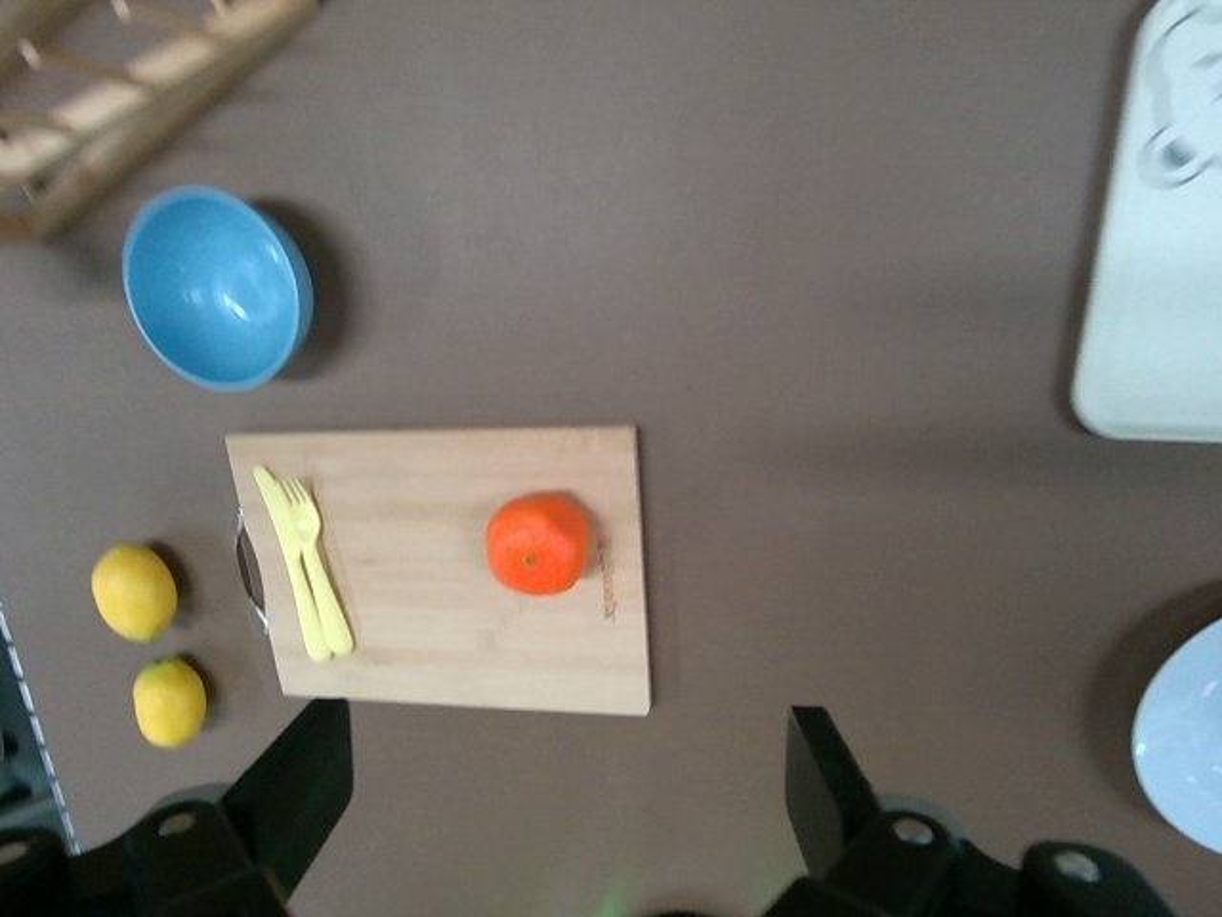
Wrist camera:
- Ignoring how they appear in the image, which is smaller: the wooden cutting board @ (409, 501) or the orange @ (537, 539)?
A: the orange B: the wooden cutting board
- A
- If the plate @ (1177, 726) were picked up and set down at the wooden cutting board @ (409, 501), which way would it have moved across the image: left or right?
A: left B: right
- A
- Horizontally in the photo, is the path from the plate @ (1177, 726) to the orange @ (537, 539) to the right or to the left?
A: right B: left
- B
